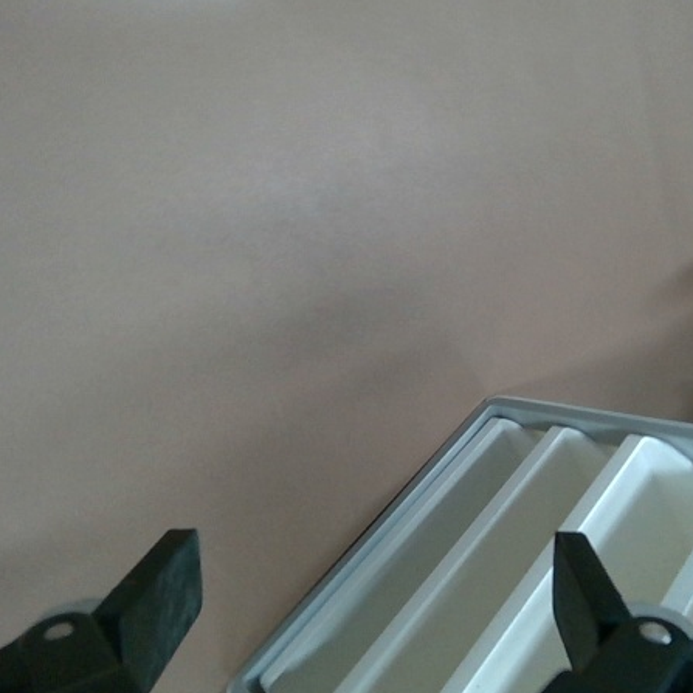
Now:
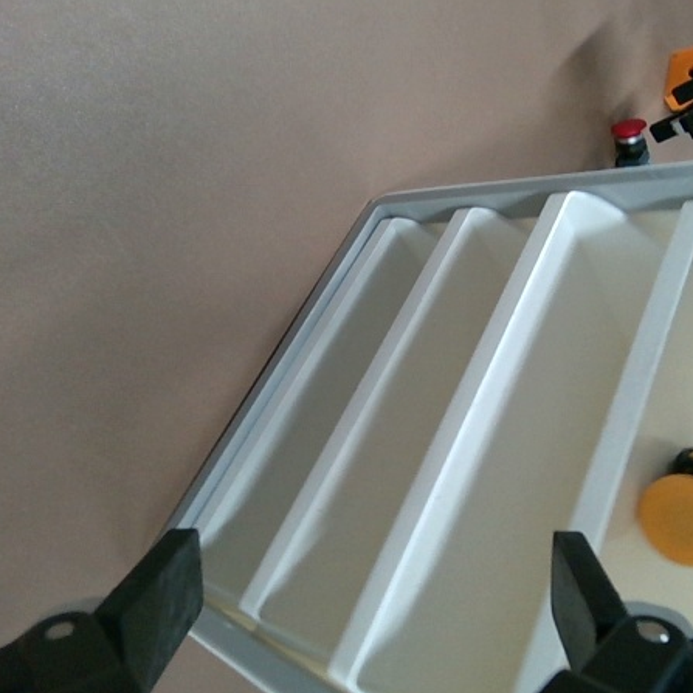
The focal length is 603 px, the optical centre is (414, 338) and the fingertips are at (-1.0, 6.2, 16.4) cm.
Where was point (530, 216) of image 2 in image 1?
[614, 445]
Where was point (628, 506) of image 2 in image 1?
out of view
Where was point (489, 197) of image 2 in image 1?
[581, 422]
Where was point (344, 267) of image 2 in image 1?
[453, 452]
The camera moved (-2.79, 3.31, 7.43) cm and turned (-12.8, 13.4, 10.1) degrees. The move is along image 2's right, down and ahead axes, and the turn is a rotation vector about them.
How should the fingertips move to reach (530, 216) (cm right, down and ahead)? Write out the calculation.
Same point in image 1: (614, 445)
Lens distortion: small
With the camera's turn undone = (614, 445) rotated by (12.8, -13.4, -10.1) degrees = (468, 285)
Parallax in y = 285 − 216 = 69 px
Pixels from centre = 285 − 338 = -53 px
Depth = (focal length × move down − pixels from centre × move ahead) ÷ parallax = (603 × 3.31 − (-53) × 7.43) ÷ 69 = (1995.93 − (-393.79)) ÷ 69 = 2389.72 ÷ 69 = 34.6 cm
Right of the camera = (x − centre x) × depth ÷ focal length = (530 − 414) × 34.6 ÷ 603 = 6.7 cm
Down from the camera = (y − centre y) × depth ÷ focal length = (216 − 338) × 34.6 ÷ 603 = -7.0 cm
From the fingertips = (right, down, depth) − fingertips = (6.7, -7.0, 34.6) − (-1.0, 6.2, 16.4) = (7.7, -13.2, 18.2) cm
If I closed now, would that point be between the fingertips? no
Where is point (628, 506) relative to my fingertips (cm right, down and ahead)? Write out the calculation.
Same point in image 1: out of view, so can't triangulate
Depth by eye ≈ 27.8 cm
Right of the camera = (x − centre x) × depth ÷ focal length = (628 − 414) × 27.8 ÷ 603 = 9.9 cm
Down from the camera = (y − centre y) × depth ÷ focal length = (506 − 338) × 27.8 ÷ 603 = 7.7 cm
From the fingertips = (right, down, depth) − fingertips = (9.9, 7.7, 27.8) − (-1.0, 6.2, 16.4) = (10.9, 1.5, 11.4) cm
If I closed now, would that point be between the fingertips? no
